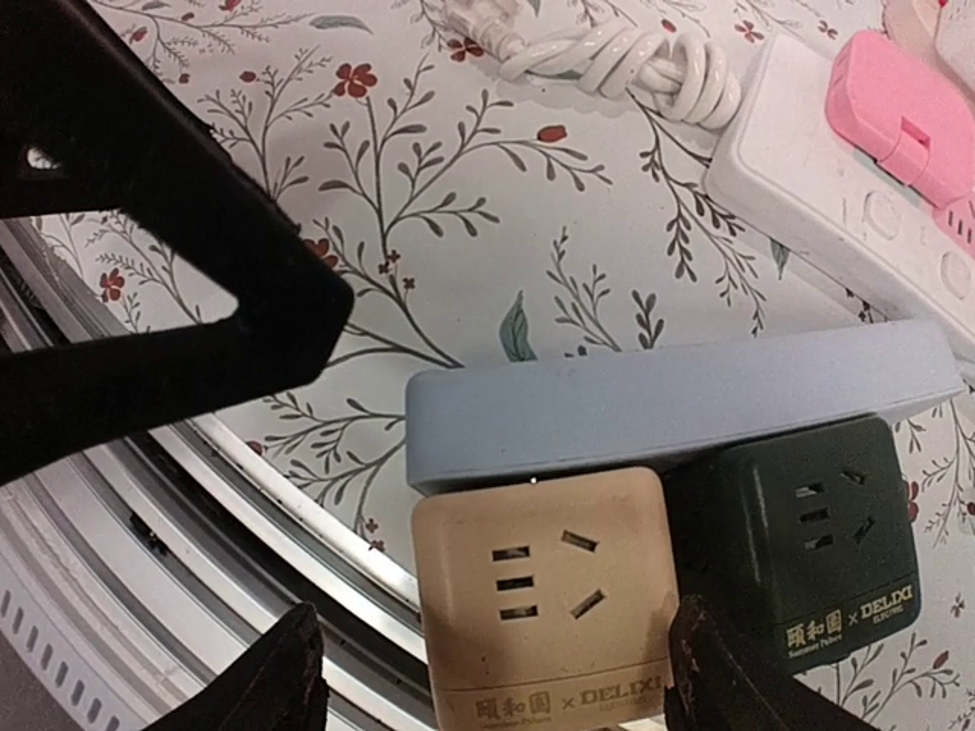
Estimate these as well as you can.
Is the pale blue power strip at (515, 422) aligned with the gripper's pointing axis to within 0.01 m?
1: Yes
2: No
Answer:
2
Please indicate whether the gripper jaws are to the right or left of the white power strip at (783, 171) in the image.
1: right
2: left
Answer:
2
If the gripper travels 0.17 m the way it's pointing, do its fingertips pass the point level with the white power strip at (783, 171)?
1: No
2: Yes
Answer:
2
Ignoring left and right, is the pale blue power strip at (515, 422) up or down from the white power strip at (783, 171) in the picture?
1: up
2: down
Answer:
2
